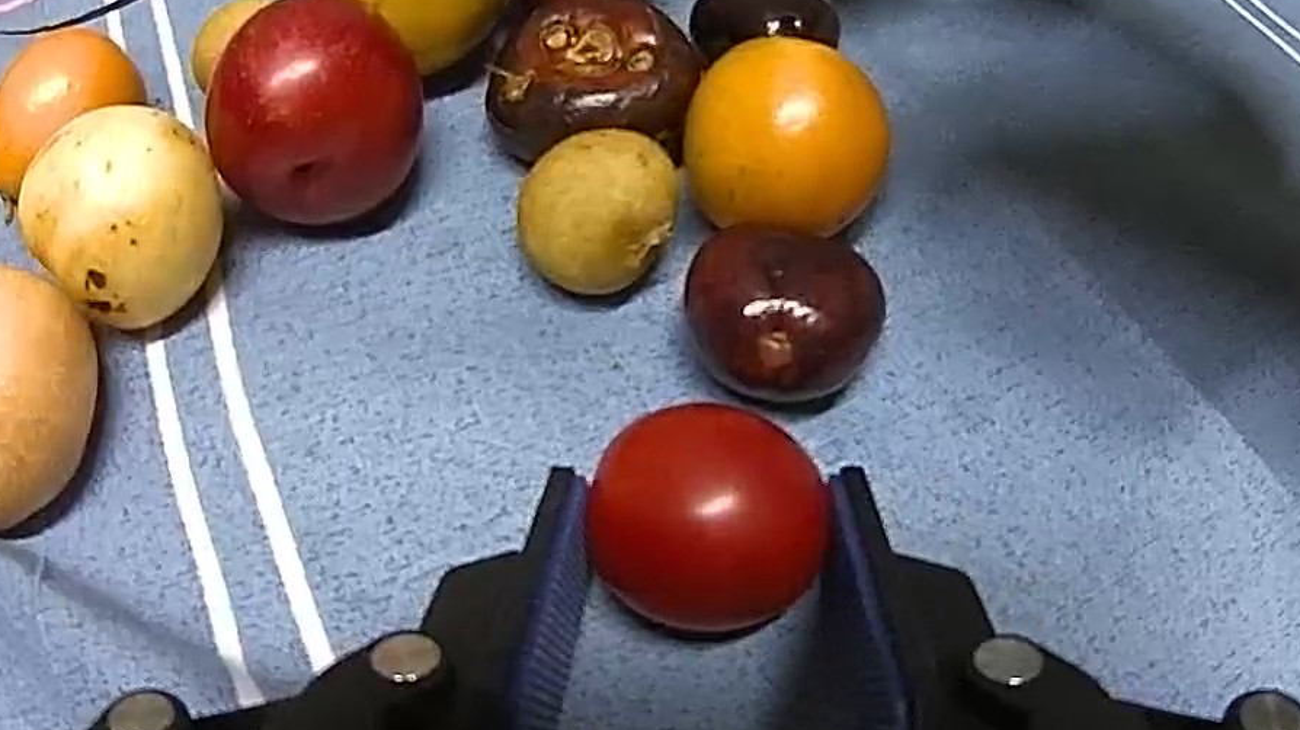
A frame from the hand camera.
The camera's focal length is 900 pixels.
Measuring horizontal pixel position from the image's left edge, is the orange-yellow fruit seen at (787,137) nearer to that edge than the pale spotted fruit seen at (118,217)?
no

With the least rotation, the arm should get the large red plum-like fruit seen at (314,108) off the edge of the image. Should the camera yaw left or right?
right

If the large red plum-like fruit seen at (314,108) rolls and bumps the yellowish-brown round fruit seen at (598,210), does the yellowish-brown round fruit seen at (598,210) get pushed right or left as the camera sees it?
right

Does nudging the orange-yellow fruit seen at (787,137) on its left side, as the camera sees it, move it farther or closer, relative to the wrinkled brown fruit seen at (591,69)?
farther

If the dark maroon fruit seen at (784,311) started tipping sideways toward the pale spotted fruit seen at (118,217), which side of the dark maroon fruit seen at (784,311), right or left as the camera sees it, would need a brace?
left

